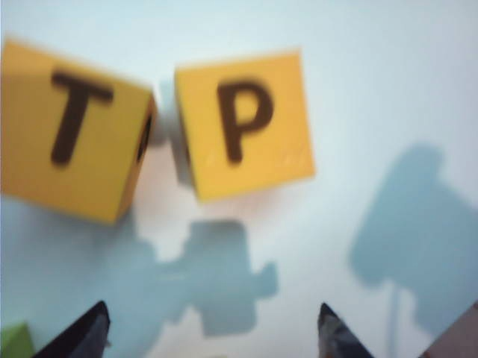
Would the gripper have to move left or right to meet the green block at (17, 346)? -> Looks like left.
How far forward of the tool tip is the green block at (17, 346), along the tool axis? Report lengths in centimeters. -> 3 centimetres from the fingertips.
Looking through the wrist camera, do I go up or down to face the green block at (17, 346) head-on? -> It's down.
